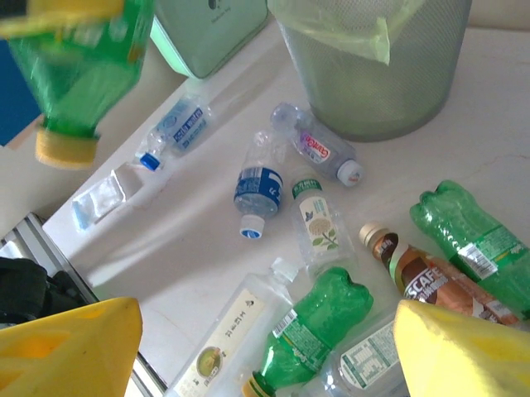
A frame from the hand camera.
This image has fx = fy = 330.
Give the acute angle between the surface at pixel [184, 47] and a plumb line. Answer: 1 degree
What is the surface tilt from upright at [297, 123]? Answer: 85 degrees
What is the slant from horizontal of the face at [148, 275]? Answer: 0 degrees
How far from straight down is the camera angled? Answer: 38 degrees
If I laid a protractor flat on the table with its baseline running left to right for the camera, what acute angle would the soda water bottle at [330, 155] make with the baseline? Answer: 58 degrees
